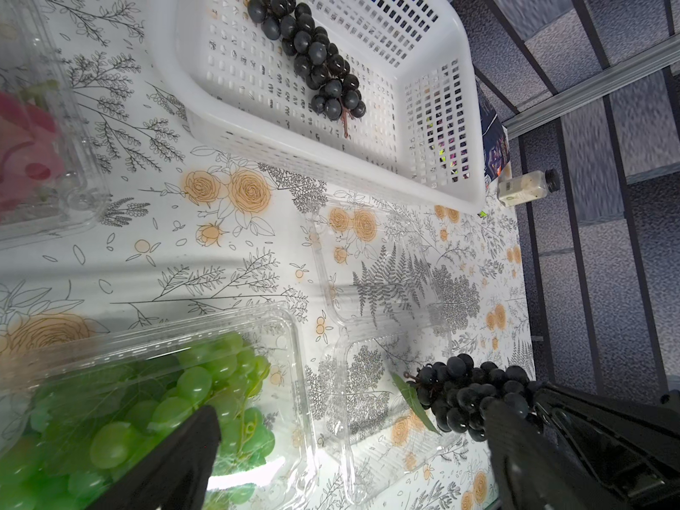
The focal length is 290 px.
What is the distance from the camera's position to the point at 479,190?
13.45 inches

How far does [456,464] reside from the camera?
39.9cm

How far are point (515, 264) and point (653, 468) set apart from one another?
50.3 cm

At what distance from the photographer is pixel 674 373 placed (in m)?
0.490

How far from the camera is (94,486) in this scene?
0.144 metres

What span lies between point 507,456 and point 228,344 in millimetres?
173

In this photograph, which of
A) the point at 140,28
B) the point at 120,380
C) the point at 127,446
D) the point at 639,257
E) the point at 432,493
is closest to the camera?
the point at 127,446

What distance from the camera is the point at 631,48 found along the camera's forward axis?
0.540m

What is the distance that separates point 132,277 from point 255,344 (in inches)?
4.18

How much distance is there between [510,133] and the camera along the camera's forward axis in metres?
0.746

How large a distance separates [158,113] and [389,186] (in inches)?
7.76

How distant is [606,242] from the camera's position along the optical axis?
58.1 cm

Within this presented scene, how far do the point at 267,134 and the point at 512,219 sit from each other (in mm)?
647

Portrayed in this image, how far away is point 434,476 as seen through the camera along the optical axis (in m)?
0.369

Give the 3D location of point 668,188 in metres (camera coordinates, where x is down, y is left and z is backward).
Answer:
(-0.118, -0.618, -0.517)

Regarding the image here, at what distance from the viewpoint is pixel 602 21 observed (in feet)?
1.611

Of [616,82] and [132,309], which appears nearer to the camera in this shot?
[132,309]

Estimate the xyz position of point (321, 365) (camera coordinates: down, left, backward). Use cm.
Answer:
(10.5, 1.8, -29.3)

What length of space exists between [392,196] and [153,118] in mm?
239

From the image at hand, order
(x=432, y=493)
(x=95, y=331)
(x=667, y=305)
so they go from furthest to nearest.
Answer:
(x=667, y=305) > (x=432, y=493) > (x=95, y=331)

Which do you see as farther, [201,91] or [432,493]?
[432,493]

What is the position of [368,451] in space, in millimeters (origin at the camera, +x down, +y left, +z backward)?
(200, -32, -313)

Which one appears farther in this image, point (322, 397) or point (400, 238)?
point (400, 238)
